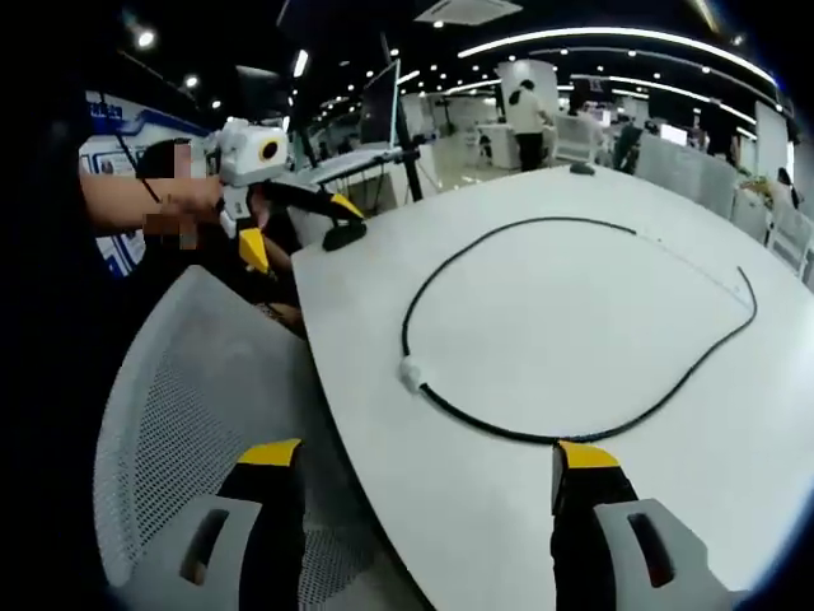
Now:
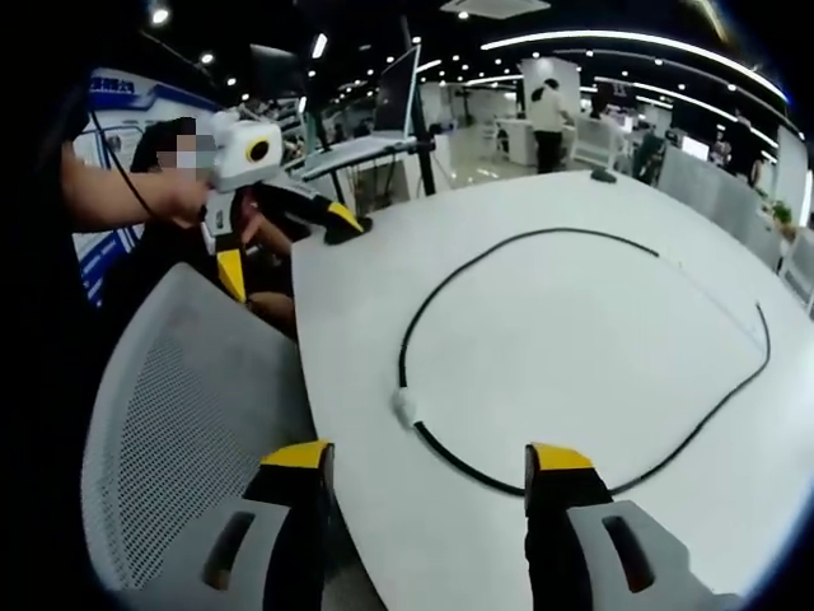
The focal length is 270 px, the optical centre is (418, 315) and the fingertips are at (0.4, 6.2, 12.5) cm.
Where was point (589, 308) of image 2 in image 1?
[574, 282]
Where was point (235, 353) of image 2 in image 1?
[248, 351]
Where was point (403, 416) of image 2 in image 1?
[409, 382]
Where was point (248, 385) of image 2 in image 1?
[261, 382]
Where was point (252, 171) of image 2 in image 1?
[263, 169]
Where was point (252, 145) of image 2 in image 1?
[263, 145]
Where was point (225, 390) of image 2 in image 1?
[241, 382]
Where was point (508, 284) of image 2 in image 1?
[497, 267]
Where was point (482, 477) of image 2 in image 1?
[488, 427]
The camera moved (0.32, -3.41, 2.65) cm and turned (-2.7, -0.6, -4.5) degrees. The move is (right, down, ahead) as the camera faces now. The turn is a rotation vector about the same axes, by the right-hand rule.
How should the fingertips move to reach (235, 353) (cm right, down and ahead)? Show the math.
In image 1: (248, 351)
Lens distortion: too large to triangulate
Depth ≈ 24.2 cm
Right of the camera ≈ -19.8 cm
Down from the camera ≈ 4.1 cm
From the fingertips = (right, down, depth) - fingertips = (-19.8, 4.1, 24.2) - (0.4, 6.2, 12.5) = (-20.2, -2.1, 11.7) cm
Between the fingers? no
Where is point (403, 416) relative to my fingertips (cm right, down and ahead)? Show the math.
In image 1: (409, 382)
Lens distortion: small
Without the rotation = (409, 382) rotated by (2.7, 0.6, 4.5) degrees = (407, 368)
Parallax in y = 368 - 416 = -48 px
Pixels from centre = 368 - 315 = 53 px
Depth = (focal length · move down - pixels from centre · move ahead) / parallax = (270 · (-3.41) - 53 · 2.65) / (-48) = (-920.7 - 140.45) / (-48) = -1061.15 / (-48) = 22.1 cm
Right of the camera ≈ -1.3 cm
Down from the camera ≈ 8.7 cm
From the fingertips = (right, down, depth) - fingertips = (-1.3, 8.7, 22.1) - (0.4, 6.2, 12.5) = (-1.7, 2.5, 9.6) cm
Between the fingers? no
